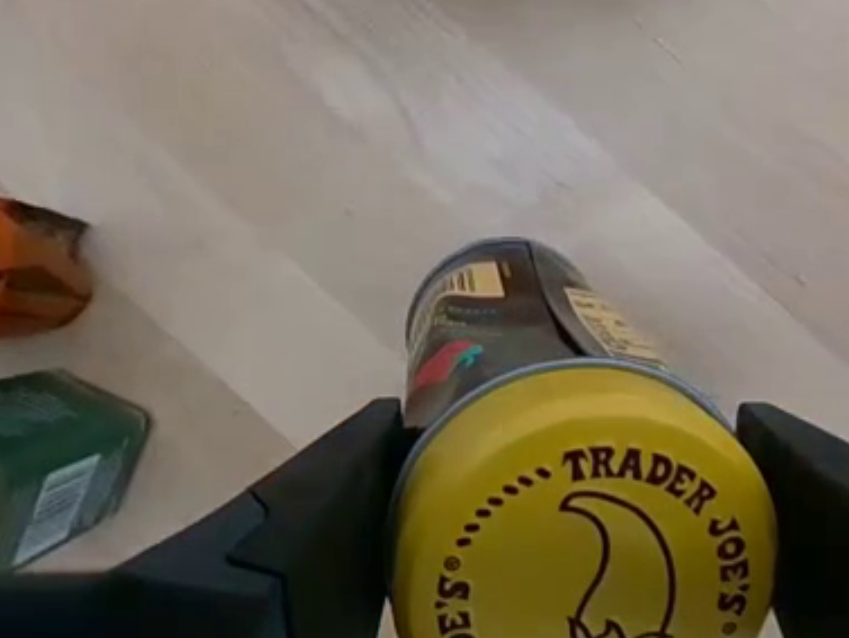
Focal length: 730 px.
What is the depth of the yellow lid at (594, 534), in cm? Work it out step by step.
Real size ≈ 4.3 cm
Edge pixels: (397, 534), (775, 534)
Apparent size = 775 - 397 = 378 px
Distance = focal length × real size / apparent size = 730 × 4.3 / 378 = 8.3 cm
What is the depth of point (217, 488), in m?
0.248
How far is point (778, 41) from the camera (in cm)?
23.0
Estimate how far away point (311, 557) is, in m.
0.063
